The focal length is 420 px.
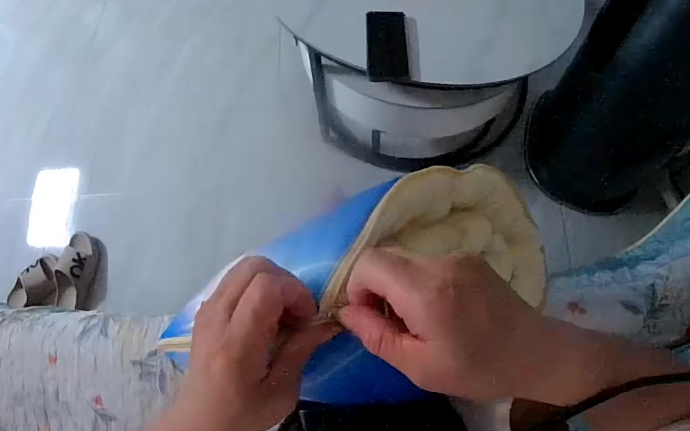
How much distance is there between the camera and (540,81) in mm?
1077

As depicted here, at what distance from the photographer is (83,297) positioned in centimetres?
103.3

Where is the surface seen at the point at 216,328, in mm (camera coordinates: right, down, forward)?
(-68, 62, 214)

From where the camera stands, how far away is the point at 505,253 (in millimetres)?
405

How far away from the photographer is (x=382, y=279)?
21.2 cm

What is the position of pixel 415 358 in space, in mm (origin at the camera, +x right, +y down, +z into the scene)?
(37, 73, 203)

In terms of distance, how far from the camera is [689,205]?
0.67 meters

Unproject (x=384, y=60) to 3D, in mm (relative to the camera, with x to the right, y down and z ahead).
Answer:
(73, -277, 714)

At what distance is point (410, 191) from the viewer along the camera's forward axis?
1.015 feet

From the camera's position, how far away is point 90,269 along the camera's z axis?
1053mm

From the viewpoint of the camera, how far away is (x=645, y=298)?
1.838 feet

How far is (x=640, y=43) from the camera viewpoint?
0.79 metres
